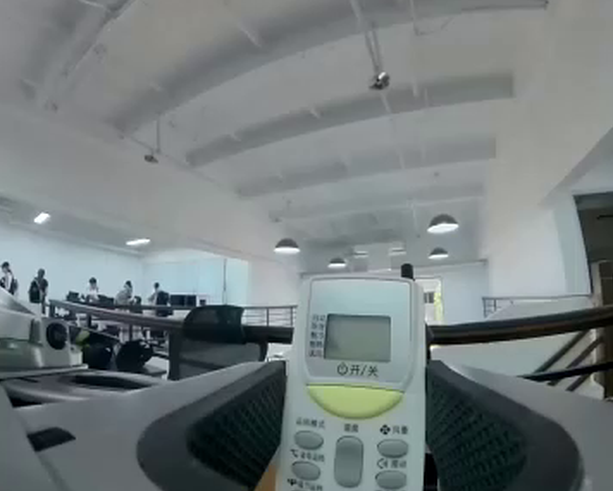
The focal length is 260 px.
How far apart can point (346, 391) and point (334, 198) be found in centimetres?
551.7

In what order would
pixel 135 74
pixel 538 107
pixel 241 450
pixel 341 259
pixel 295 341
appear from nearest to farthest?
pixel 241 450 → pixel 295 341 → pixel 538 107 → pixel 135 74 → pixel 341 259

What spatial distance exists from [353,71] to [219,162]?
109.76 inches

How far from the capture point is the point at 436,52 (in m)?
2.272

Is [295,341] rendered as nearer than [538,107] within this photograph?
Yes

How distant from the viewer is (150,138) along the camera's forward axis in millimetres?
3692

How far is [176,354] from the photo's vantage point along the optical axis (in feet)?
3.944

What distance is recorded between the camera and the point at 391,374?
0.280 feet

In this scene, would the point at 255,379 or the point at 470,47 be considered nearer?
the point at 255,379

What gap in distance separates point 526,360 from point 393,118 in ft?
11.138

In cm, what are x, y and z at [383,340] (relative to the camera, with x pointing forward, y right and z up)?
(9.2, 2.8, -3.6)

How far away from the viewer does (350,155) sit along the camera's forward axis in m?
4.289

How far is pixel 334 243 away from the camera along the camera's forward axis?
6784 mm

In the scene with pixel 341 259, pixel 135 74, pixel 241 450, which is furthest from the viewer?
pixel 341 259

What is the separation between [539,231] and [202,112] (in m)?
5.125

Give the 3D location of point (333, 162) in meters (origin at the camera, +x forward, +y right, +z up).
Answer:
(4.499, 0.450, 1.474)

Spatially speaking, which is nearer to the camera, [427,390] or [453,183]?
[427,390]

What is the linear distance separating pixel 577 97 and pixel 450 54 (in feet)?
4.980

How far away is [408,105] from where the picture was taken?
10.146ft

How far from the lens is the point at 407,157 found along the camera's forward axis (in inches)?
163.36

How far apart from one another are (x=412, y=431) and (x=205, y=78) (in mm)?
3653

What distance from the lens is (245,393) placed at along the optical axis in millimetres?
73

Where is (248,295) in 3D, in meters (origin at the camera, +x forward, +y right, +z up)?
(6.120, -1.361, -1.164)
